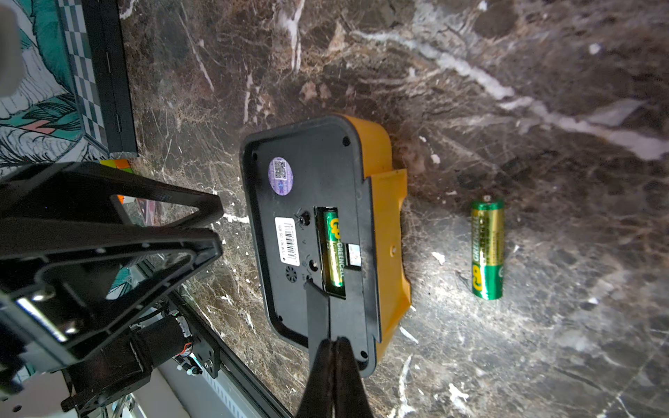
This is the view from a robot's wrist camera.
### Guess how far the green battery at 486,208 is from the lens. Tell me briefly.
The green battery at 486,208 appears at a camera distance of 4.4 inches.

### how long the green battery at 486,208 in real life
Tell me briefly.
The longest side of the green battery at 486,208 is approximately 2.0 inches.

